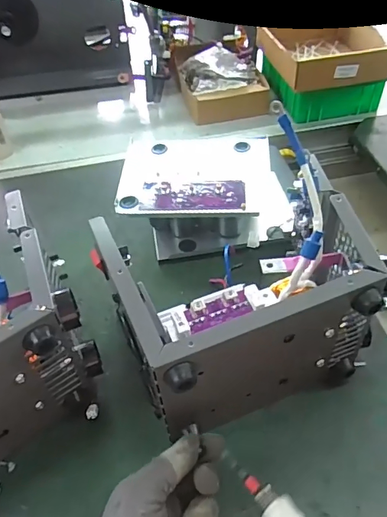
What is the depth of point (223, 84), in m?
0.839
